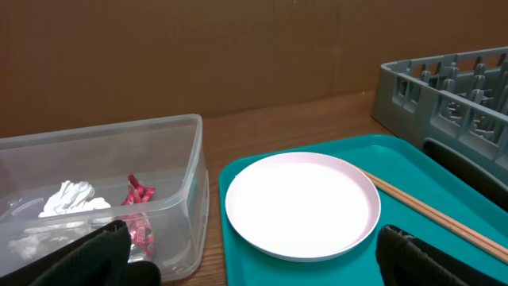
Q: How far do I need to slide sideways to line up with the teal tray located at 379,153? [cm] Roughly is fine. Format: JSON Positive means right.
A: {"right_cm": 20}
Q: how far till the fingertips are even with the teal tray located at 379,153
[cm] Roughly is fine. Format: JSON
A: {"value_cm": 30}
